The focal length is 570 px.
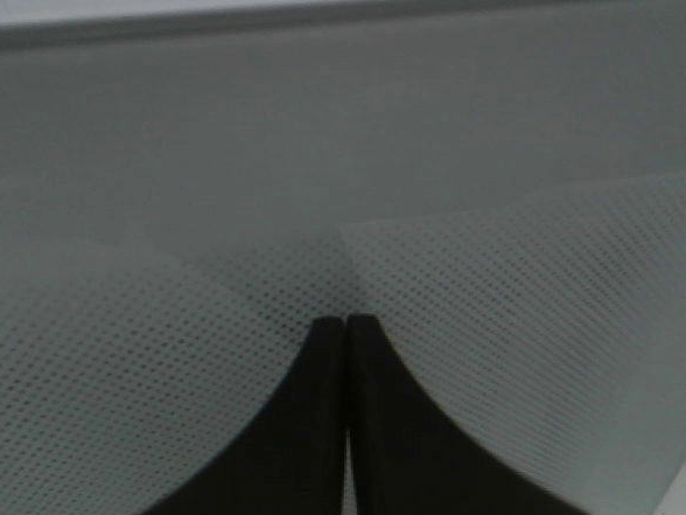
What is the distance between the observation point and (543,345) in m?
0.152

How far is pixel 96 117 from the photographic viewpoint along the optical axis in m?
0.102

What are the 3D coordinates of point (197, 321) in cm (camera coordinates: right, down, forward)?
(-3.1, 1.3, 12.3)

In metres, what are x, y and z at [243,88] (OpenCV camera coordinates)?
(-0.019, -0.032, 0.106)

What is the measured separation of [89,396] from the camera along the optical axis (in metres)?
0.123

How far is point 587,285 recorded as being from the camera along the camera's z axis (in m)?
0.147

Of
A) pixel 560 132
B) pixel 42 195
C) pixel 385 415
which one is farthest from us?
pixel 560 132

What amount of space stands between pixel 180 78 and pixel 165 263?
1.42 inches

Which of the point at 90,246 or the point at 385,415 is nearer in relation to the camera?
the point at 385,415

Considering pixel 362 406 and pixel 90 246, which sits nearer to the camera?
pixel 362 406

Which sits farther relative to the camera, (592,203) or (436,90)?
(592,203)

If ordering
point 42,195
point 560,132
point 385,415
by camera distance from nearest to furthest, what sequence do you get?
1. point 385,415
2. point 42,195
3. point 560,132

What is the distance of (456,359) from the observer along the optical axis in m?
0.146

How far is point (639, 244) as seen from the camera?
145 millimetres

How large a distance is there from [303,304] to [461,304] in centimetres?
3.9

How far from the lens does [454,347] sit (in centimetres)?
14.4

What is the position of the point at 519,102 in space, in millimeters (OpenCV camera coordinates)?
(37, -33, 120)

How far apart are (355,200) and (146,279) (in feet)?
0.148

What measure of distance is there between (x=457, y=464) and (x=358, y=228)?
62mm

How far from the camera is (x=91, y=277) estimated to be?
0.113 metres

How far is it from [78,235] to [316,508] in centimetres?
7.3

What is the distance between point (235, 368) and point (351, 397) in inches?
1.49

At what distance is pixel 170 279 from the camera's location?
117 mm
